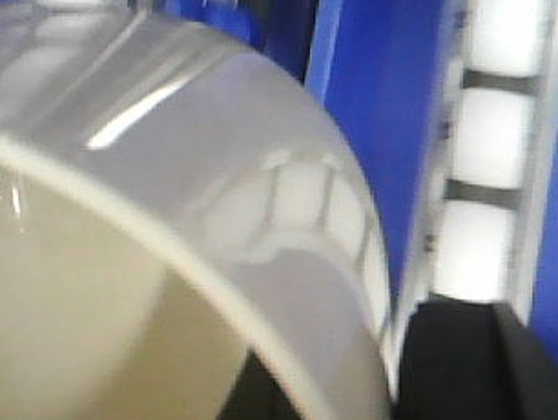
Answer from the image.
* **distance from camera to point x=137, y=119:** 95 millimetres
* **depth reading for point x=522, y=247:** 263 millimetres
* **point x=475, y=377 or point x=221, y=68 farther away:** Point x=221, y=68
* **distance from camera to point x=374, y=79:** 790 millimetres
